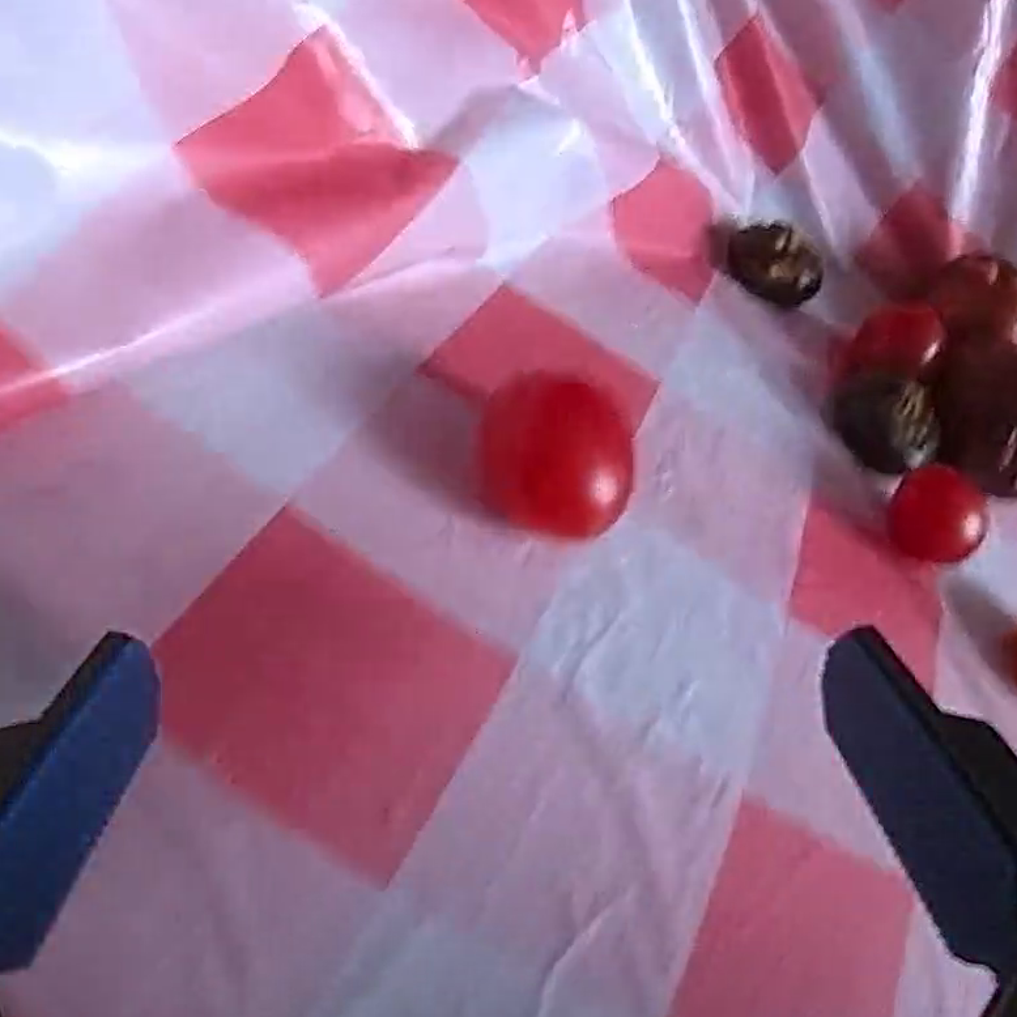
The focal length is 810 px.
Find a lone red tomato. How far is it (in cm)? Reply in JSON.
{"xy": [557, 454], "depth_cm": 16.9}
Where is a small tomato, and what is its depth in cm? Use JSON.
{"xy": [935, 510], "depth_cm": 22.2}
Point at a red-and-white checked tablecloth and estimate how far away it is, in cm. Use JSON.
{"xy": [263, 599], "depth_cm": 14.6}
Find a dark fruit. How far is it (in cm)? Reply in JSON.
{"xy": [773, 259], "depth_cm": 30.3}
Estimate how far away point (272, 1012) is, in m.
0.095
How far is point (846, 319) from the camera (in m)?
0.334
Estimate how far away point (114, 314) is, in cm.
14.8
